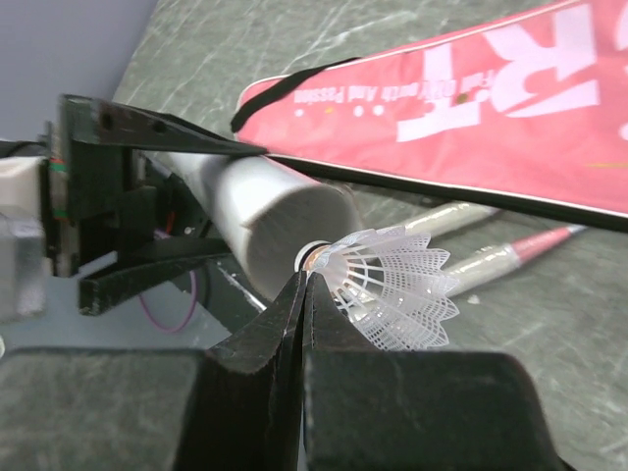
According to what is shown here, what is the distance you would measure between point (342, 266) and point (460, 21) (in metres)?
0.360

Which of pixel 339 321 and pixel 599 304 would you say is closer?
pixel 339 321

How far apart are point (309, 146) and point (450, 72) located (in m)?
0.166

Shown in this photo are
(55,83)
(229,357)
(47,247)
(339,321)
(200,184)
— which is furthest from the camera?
(55,83)

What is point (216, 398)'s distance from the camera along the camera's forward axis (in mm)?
39

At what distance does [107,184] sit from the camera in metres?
0.218

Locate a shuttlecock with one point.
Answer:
[392, 289]

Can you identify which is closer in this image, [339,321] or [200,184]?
[339,321]

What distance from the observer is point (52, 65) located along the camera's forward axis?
2.045 feet

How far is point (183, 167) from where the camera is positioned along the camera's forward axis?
32.7 cm

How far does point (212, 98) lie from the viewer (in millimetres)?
557

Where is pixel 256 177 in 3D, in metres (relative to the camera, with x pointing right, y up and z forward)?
(-0.037, 0.032, 0.218)

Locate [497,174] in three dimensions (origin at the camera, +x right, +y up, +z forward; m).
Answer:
(0.152, 0.052, 0.333)

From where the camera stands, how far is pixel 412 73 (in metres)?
0.401

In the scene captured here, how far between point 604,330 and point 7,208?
0.396 metres

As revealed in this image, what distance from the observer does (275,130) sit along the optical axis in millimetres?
468

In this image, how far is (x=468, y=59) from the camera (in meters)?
0.372

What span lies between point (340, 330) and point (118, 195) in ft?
0.637
